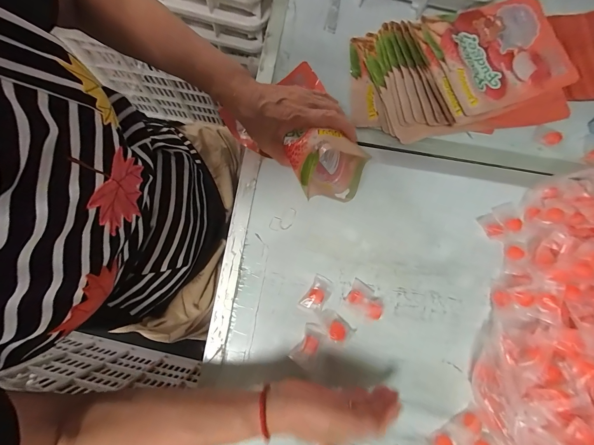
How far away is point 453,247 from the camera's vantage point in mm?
408

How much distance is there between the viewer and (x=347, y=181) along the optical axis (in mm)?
349

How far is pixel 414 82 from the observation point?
391 millimetres

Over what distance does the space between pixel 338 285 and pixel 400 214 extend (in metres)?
0.139

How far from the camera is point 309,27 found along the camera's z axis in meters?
0.479

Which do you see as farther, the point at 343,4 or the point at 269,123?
the point at 343,4

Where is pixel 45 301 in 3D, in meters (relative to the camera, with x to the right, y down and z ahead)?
(-0.179, 0.056, 0.199)

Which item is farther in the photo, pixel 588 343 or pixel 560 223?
pixel 560 223

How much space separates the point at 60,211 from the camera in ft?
0.674

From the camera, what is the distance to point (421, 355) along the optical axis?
1.247ft

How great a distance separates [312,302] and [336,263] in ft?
0.213

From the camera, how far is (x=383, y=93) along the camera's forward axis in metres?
0.414

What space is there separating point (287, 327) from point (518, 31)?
571mm

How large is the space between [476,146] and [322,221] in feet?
0.903

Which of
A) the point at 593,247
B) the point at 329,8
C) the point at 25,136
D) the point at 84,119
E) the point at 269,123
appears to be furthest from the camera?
the point at 329,8

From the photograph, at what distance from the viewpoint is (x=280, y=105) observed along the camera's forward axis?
0.303 meters

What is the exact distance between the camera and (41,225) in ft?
0.640

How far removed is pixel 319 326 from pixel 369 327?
69 millimetres

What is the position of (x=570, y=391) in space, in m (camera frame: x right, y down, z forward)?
(0.319, 0.198, 0.327)

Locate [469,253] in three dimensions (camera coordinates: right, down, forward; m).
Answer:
(0.251, 0.045, 0.406)

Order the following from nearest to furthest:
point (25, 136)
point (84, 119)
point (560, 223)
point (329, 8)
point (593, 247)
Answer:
point (25, 136) → point (84, 119) → point (593, 247) → point (560, 223) → point (329, 8)

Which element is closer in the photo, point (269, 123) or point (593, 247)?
point (269, 123)

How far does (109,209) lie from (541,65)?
617 mm
